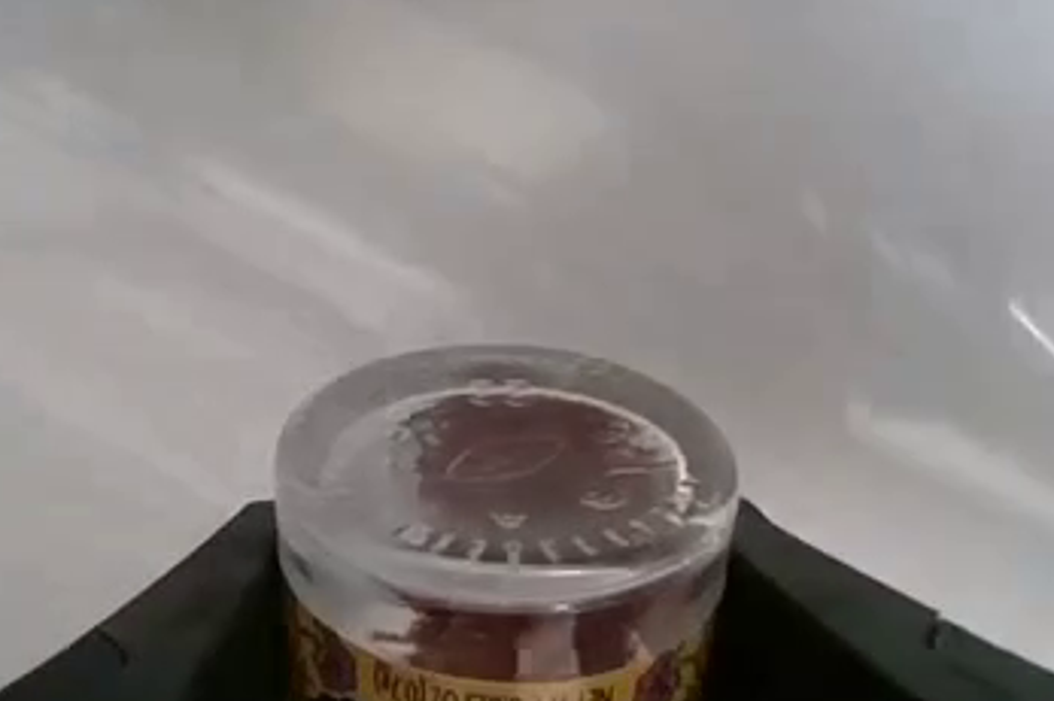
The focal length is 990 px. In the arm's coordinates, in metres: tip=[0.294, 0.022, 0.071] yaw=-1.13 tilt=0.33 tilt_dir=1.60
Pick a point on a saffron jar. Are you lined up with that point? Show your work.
Saffron jar: pixel (499, 620)
Spot straight below the gripper: (496, 542)
Offset right in the image ≈ 0.008 m
Offset up in the image ≈ 0.010 m (as if seen from straight overhead; perspective puts the point's pixel below the landing spot)
Image right, in the arm's axes = (cos(yaw), sin(yaw)) = (cos(-1.13), sin(-1.13)) = (0.427, -0.904)
Image up, in the arm's axes = (-sin(yaw), cos(yaw)) = (0.904, 0.427)
Move = offset right × image right + offset up × image up = 0.008 × (0.427, -0.904) + 0.010 × (0.904, 0.427) = (0.012, -0.003) m
New position = tip + move = (0.294, 0.022) + (0.012, -0.003) = (0.306, 0.019) m
Length of the move = √(0.012² + (-0.003)²) = 0.012 m
Lined up (within 0.02 m)? 0.012 < 0.02, so yes
